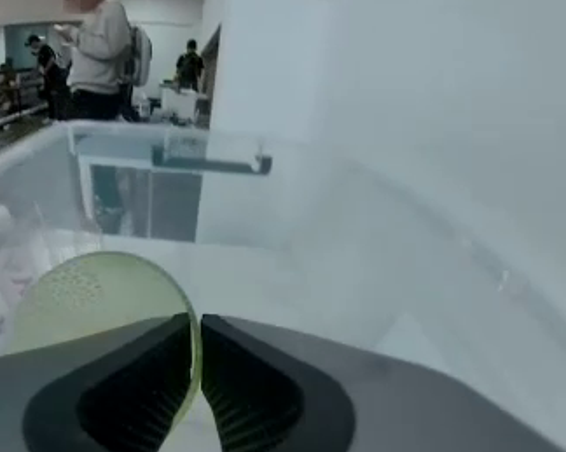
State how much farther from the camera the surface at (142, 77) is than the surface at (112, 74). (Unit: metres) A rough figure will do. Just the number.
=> 0.2
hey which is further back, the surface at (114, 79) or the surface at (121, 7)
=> surface at (114, 79)
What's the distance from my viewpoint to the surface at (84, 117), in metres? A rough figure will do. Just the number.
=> 1.3
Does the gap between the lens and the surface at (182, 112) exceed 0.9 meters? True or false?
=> True.
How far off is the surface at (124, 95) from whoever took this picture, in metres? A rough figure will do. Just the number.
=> 1.4
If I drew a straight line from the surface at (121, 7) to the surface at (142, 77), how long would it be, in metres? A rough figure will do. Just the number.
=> 0.5
